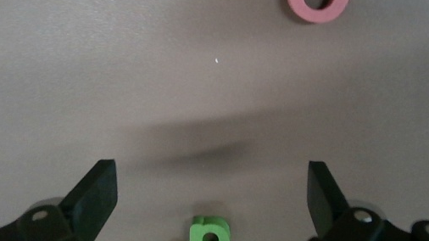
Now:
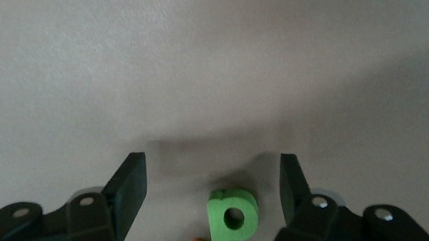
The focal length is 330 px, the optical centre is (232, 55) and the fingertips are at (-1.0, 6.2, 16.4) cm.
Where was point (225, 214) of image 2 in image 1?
[204, 237]
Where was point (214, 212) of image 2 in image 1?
[195, 234]
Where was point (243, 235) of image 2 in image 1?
out of view
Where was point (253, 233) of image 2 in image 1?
out of view
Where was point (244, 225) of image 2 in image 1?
out of view
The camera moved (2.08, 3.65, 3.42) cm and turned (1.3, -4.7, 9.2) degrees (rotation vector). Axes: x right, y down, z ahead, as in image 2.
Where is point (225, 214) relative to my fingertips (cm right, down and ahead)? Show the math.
Same point in image 1: (204, 237)
Lens distortion: small
Without the rotation = (204, 237) rotated by (-1.3, 4.7, -9.2) degrees = (261, 247)
Shift in x = 261 - 225 = 36 px
Pixels from centre = 261 - 232 = 29 px
Depth = (focal length * move right - pixels from centre * move ahead) / shift = (330 * 2.08 - 29 * 3.42) / 36 = (686.4 - 99.18) / 36 = 587.22 / 36 = 16.3 cm
Right of the camera = (x - centre x) * depth / focal length = (225 - 232) * 16.3 / 330 = -0.3 cm
Down from the camera = (y - centre y) * depth / focal length = (214 - 55) * 16.3 / 330 = 7.9 cm
From the fingertips = (right, down, depth) - fingertips = (-0.3, 7.9, 16.3) - (-1.0, 6.2, 16.4) = (0.7, 1.7, -0.1) cm
Is that point where the fingertips would close? maybe
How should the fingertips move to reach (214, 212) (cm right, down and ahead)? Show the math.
Same point in image 1: (195, 234)
Lens distortion: small
Without the rotation = (195, 234) rotated by (-1.3, 4.7, -9.2) degrees = (252, 245)
Shift in x = 252 - 214 = 38 px
Pixels from centre = 252 - 232 = 20 px
Depth = (focal length * move right - pixels from centre * move ahead) / shift = (330 * 2.08 - 20 * 3.42) / 38 = (686.4 - 68.4) / 38 = 618 / 38 = 16.3 cm
Right of the camera = (x - centre x) * depth / focal length = (214 - 232) * 16.3 / 330 = -0.9 cm
Down from the camera = (y - centre y) * depth / focal length = (212 - 55) * 16.3 / 330 = 7.8 cm
From the fingertips = (right, down, depth) - fingertips = (-0.9, 7.8, 16.3) - (-1.0, 6.2, 16.4) = (0.1, 1.6, -0.1) cm
Is that point where the fingertips would close? maybe
